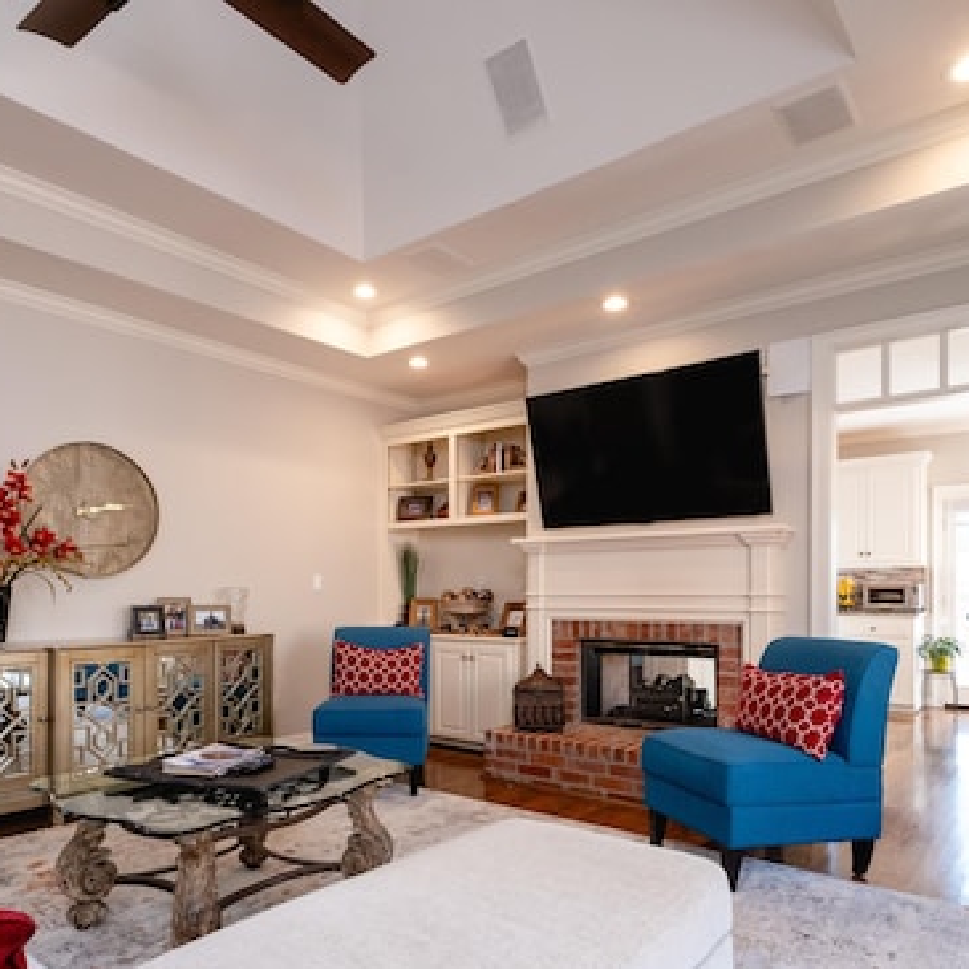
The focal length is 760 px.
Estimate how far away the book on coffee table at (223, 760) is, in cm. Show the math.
Opposite edges: (161, 771), (265, 750)
Physical size ≈ 36.8 cm
Size in pixels = √((265 − 161)² + (771 − 750)²) = 106 px
Depth = focal length × physical size / size in pixels = 760 × 36.8 / 106 = 263.8 cm
